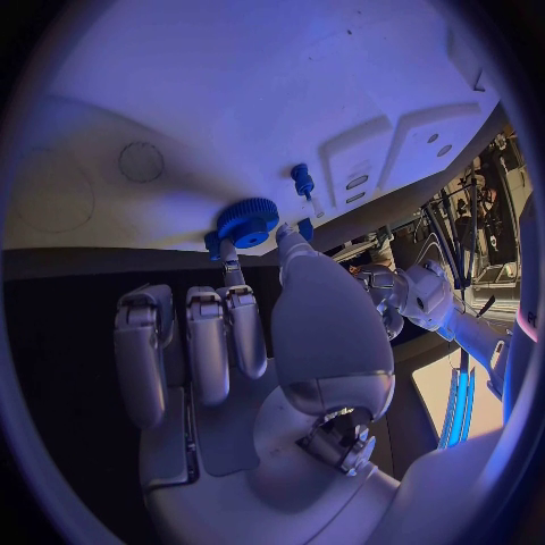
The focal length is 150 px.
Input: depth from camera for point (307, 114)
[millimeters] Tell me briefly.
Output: 60mm.
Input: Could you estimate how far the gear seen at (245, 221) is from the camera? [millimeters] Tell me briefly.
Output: It's about 126mm away.
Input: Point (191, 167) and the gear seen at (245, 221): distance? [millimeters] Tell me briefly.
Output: About 62mm.
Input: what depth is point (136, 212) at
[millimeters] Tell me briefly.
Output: Looks like 76mm.
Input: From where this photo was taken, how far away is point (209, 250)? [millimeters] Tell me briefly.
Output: Looks like 149mm.
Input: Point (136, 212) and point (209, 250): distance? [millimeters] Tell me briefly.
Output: That's roughly 79mm.
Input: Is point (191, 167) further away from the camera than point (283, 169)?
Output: No
